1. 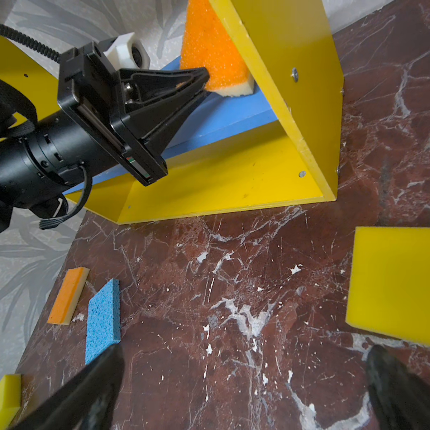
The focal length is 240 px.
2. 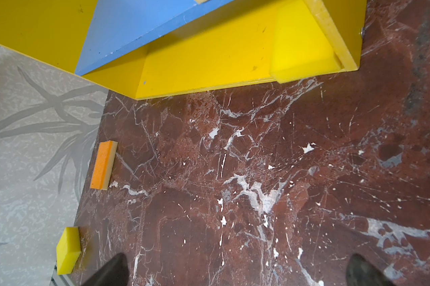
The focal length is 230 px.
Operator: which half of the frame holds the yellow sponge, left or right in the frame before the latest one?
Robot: Right.
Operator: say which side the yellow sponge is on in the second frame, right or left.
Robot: Right.
